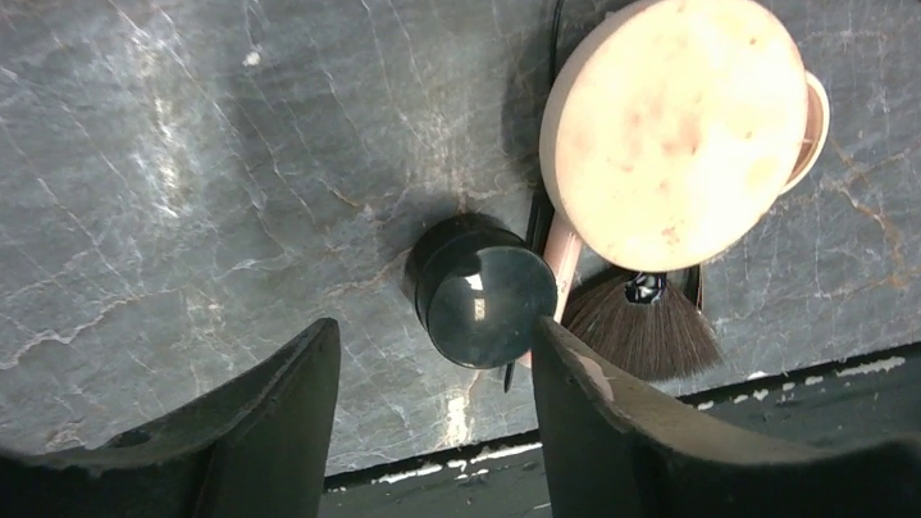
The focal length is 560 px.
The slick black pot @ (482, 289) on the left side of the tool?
nope
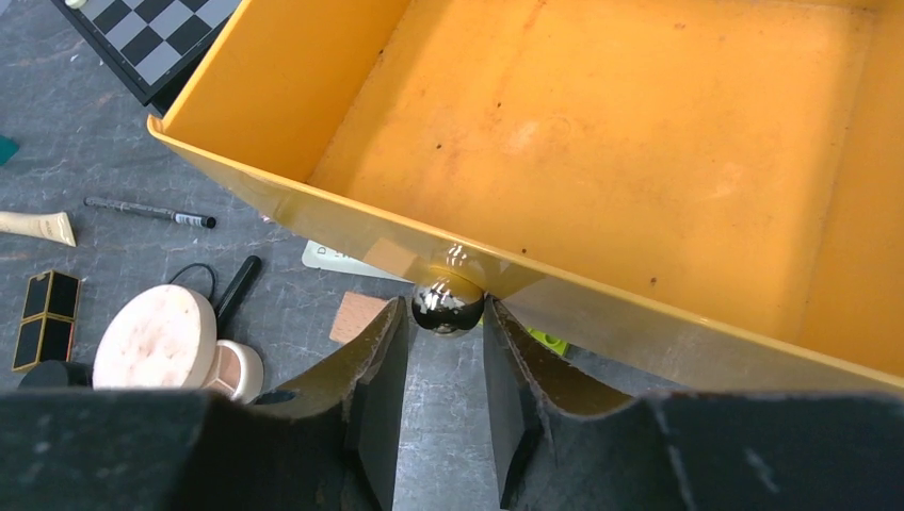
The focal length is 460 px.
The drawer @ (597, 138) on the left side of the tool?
nope
